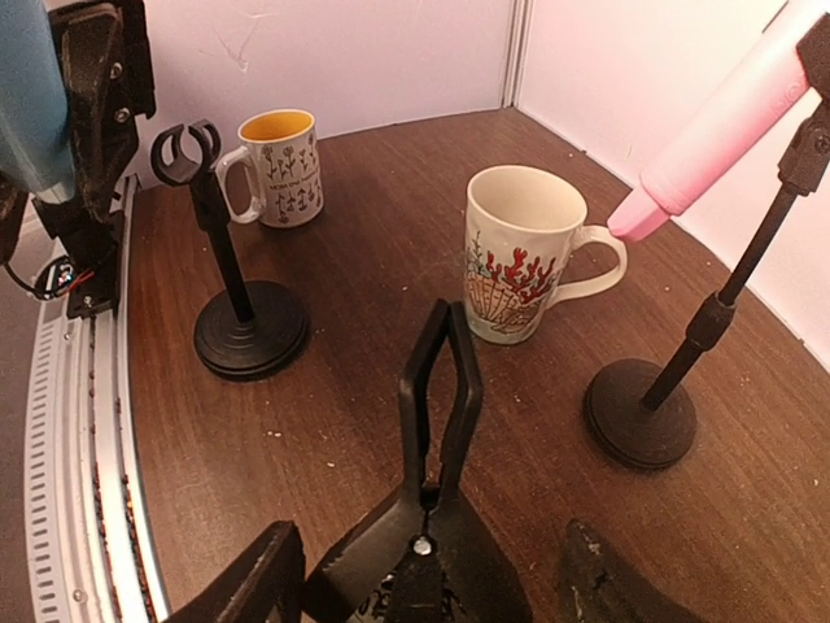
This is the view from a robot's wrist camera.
> Side offset from my fingertips to the pink microphone located at [768, 83]?
0.151 meters right
> To point my fingers straight at the yellow-lined mug located at [278, 155], up or down in my image?
up
> The yellow-lined mug located at [278, 155], relative to the gripper: left side or right side?
left
> how far ahead along the gripper direction is the pink microphone located at [768, 83]
approx. 0.101 meters
> up or down, end-effector frame, gripper line to the pink microphone located at [768, 83], how far
0.124 meters up
